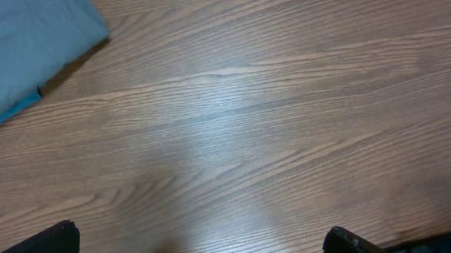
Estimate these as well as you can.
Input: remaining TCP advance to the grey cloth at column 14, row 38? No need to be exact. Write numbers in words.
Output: thirty-one centimetres
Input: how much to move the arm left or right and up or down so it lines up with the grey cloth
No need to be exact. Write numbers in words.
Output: twenty-six centimetres to the left, then five centimetres up
